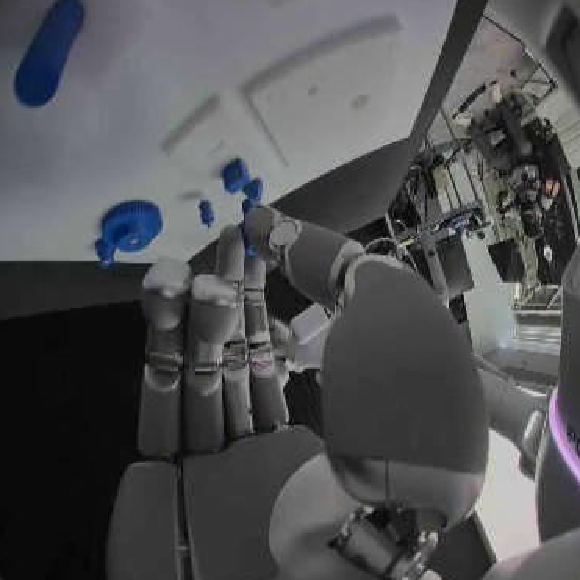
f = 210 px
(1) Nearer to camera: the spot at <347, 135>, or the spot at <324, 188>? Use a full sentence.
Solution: Depth-wise, of the spot at <347, 135> and the spot at <324, 188>, the nearer is the spot at <347, 135>.
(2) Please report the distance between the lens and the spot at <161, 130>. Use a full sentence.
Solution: The camera sees the spot at <161, 130> at a depth of 11.2 cm.
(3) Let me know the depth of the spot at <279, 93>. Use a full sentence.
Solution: From the viewpoint of this photo, the spot at <279, 93> is 12.4 cm away.
